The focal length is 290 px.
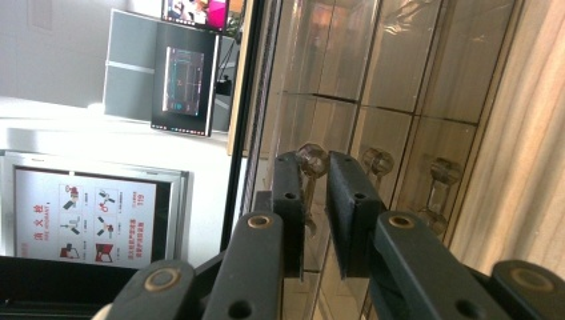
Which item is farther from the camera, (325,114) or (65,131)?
(65,131)

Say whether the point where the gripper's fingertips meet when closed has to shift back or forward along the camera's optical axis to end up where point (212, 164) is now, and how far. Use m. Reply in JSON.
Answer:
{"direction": "forward", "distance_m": 1.242}

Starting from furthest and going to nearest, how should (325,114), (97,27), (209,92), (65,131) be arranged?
(97,27) → (209,92) → (65,131) → (325,114)

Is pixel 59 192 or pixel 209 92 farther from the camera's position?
pixel 209 92

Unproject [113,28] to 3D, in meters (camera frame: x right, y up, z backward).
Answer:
(-1.026, 0.799, -1.742)

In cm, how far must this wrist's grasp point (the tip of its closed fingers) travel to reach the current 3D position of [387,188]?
3.2

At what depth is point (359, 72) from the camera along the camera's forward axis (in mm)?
99

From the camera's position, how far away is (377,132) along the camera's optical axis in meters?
0.106

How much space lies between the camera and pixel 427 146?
11.3 cm

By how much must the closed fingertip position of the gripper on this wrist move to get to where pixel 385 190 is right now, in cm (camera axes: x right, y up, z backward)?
(3.2, -0.5, -0.2)

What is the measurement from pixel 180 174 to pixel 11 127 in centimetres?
74.8

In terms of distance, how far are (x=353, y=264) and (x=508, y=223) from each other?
0.295 ft

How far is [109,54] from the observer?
1767 mm

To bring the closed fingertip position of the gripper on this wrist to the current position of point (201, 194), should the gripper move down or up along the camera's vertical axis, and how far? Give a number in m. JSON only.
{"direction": "down", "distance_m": 0.153}

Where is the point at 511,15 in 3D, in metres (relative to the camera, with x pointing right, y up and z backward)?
(0.100, 0.063, -0.126)

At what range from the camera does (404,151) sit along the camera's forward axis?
0.366 feet

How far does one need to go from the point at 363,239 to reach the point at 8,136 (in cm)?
171.3

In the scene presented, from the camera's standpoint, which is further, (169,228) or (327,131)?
(169,228)

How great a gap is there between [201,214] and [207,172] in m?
0.207

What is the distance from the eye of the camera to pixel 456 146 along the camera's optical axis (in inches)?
4.62

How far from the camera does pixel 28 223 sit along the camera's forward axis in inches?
53.45

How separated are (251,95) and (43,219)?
1.180 meters

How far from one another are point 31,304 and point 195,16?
1.543m

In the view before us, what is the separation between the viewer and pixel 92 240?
4.577ft

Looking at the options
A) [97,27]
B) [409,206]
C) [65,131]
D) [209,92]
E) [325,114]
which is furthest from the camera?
[97,27]

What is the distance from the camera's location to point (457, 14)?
0.101 m

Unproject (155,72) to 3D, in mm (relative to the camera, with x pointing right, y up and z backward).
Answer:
(-733, 502, -1652)
